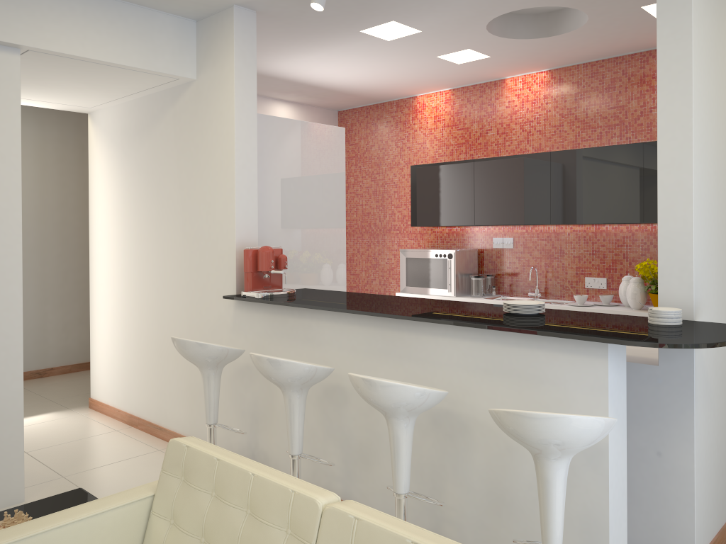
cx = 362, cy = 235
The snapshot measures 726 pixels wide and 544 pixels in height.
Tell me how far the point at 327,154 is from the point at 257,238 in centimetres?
110

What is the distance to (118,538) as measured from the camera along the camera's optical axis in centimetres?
205

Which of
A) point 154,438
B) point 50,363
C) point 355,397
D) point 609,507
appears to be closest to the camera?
point 609,507

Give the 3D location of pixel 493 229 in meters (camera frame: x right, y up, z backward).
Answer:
(1.34, 0.06, -6.48)

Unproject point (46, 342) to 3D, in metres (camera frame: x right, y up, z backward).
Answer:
(-3.63, -1.23, -7.19)

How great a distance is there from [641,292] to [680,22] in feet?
8.91

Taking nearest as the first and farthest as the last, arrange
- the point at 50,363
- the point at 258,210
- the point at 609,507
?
the point at 609,507 → the point at 258,210 → the point at 50,363

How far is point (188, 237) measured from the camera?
4700 mm

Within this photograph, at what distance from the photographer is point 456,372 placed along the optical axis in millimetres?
3047

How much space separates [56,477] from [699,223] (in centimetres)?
421

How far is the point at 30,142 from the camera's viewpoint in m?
7.07

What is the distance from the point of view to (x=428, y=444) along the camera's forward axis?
3168 mm

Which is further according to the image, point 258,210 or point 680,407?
point 258,210

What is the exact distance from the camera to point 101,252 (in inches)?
225

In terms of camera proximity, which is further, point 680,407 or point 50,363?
point 50,363

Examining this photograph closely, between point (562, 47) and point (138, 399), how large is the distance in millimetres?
4657

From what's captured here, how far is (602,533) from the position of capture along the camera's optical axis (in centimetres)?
256

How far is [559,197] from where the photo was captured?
18.4 ft

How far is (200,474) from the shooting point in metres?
2.00

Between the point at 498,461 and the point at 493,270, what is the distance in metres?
3.72

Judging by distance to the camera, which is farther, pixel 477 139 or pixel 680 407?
pixel 477 139

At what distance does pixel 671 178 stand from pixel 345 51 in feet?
10.5

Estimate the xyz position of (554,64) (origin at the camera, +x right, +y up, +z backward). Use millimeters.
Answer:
(1795, 1601, -5875)
